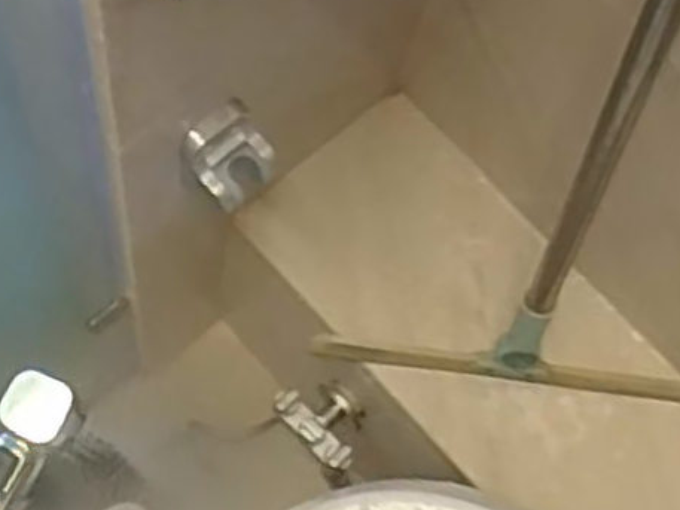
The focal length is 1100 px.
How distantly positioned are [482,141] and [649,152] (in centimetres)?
18.6

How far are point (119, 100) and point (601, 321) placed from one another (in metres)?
0.524

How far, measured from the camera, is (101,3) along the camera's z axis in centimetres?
52.8

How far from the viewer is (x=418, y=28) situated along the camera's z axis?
0.960 metres

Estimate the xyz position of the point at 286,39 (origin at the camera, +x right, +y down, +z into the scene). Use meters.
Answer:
(-0.039, -0.146, 0.763)

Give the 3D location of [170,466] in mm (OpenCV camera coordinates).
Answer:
(-174, 215, 1095)

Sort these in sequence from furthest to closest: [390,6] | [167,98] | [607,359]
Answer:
1. [607,359]
2. [390,6]
3. [167,98]

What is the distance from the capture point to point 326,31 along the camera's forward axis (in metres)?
0.823

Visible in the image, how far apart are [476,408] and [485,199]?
7.45 inches

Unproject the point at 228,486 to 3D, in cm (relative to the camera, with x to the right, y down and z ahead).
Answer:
(-11.5, 23.5, 109.7)

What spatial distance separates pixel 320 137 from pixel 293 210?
69 mm

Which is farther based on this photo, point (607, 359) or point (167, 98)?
point (607, 359)

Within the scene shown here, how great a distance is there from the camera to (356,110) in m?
1.019

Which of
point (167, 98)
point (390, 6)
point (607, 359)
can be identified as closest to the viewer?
point (167, 98)

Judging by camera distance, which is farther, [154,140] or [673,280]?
[673,280]

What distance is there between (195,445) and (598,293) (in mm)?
417

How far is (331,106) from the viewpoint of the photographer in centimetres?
96.5

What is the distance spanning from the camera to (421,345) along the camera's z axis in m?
0.964

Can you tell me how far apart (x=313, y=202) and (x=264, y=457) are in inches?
10.91

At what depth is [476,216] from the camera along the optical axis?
1.018 m

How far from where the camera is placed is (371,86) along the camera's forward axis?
3.300 feet

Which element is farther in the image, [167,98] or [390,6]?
[390,6]

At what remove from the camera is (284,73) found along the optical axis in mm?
811
